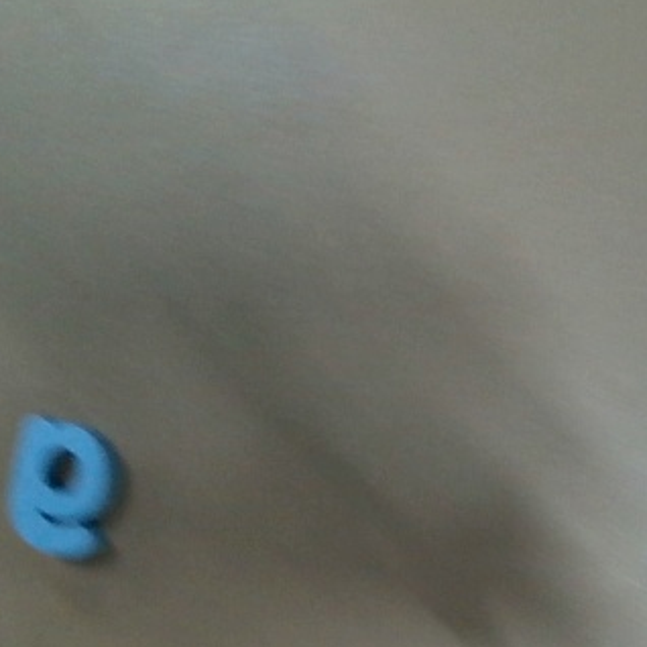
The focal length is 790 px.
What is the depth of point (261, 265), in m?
0.195
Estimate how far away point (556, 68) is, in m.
0.186
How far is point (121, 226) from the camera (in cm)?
19.9
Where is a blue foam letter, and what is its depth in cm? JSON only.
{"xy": [62, 487], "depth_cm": 20.0}
